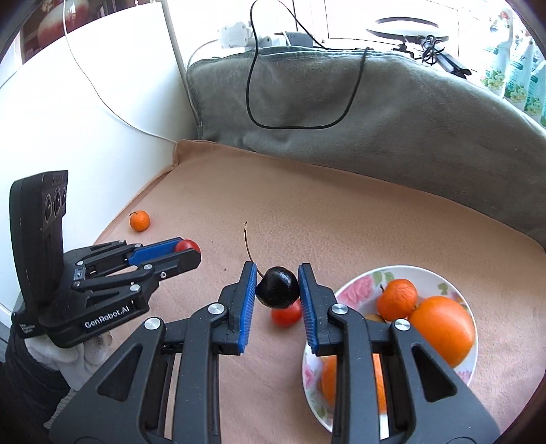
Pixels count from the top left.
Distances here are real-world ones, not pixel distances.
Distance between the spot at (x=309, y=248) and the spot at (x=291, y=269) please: 1.4 in
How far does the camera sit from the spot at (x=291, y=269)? 9.2 in
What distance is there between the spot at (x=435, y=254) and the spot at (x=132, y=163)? 20.7 in
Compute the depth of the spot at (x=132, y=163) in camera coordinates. 13.4 in
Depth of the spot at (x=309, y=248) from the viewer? 9.8 in
